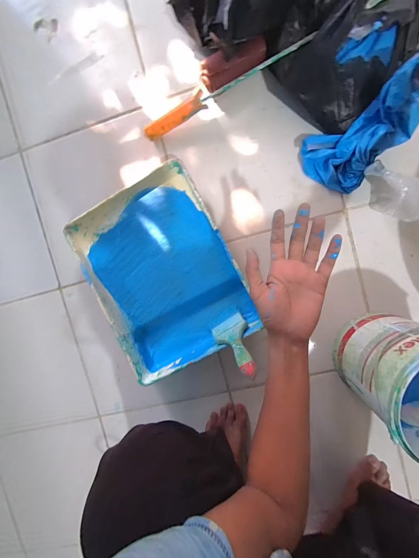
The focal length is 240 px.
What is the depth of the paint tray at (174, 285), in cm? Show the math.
Edge pixels: (146, 176), (252, 377)
Actual size parallel to the image plane ≈ 45.7 cm
Apparent size = √((252 − 146)² + (377 − 176)²) = 227 px
Distance from the camera = focal length × actual size ÷ apparent size = 240 × 45.7 ÷ 227 = 48.3 cm
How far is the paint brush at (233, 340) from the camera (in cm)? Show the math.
Edge pixels: (217, 325), (253, 378)
Actual size parallel to the image plane ≈ 10.9 cm
Apparent size = √((253 − 217)² + (378 − 325)²) = 64 px
Distance from the camera = focal length × actual size ÷ apparent size = 240 × 10.9 ÷ 64 = 40.9 cm
